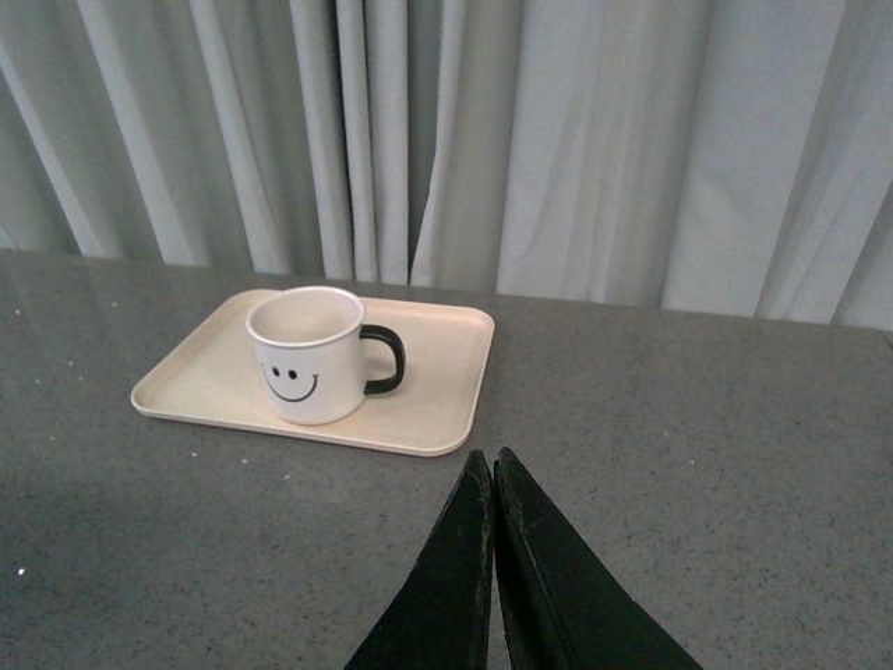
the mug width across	11 cm
